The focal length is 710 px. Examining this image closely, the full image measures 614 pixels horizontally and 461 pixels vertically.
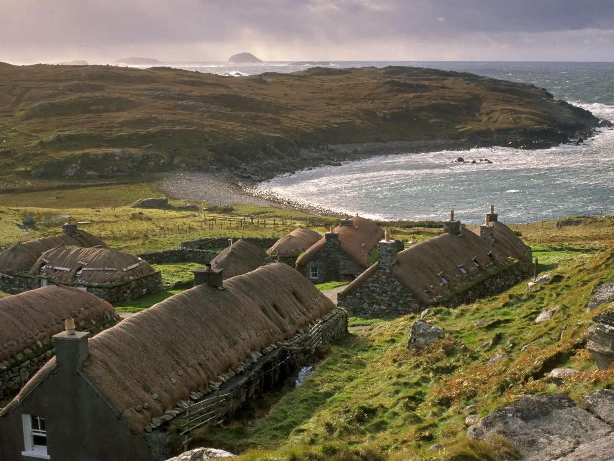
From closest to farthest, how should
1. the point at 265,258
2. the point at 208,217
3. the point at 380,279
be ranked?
the point at 380,279 → the point at 265,258 → the point at 208,217

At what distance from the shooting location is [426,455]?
1260 centimetres

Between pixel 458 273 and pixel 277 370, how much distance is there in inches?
568

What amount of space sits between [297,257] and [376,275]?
1487 cm

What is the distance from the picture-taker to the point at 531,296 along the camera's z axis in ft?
87.5

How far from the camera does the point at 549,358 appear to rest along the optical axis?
1726 centimetres

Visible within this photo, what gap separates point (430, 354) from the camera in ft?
72.7

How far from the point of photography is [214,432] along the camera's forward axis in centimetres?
1887

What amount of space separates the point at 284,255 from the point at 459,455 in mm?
35211

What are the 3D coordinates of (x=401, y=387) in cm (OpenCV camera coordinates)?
(270, 447, 2021)

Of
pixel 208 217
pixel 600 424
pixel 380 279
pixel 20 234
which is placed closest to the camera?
pixel 600 424

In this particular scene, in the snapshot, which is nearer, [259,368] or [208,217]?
[259,368]

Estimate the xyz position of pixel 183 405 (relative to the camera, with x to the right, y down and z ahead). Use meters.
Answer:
(-3.24, 4.59, 18.99)

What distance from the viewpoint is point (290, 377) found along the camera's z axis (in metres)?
24.2

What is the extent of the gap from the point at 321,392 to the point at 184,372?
444cm

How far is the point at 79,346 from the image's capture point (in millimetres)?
17789

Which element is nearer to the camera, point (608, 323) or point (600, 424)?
point (600, 424)

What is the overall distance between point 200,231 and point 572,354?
49.1 m

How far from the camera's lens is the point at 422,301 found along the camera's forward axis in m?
31.0

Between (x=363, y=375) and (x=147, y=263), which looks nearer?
(x=363, y=375)

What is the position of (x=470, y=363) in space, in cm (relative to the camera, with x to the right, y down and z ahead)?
(477, 387, 2059)

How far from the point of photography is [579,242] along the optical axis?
57994mm

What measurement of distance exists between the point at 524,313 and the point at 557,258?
21930 mm
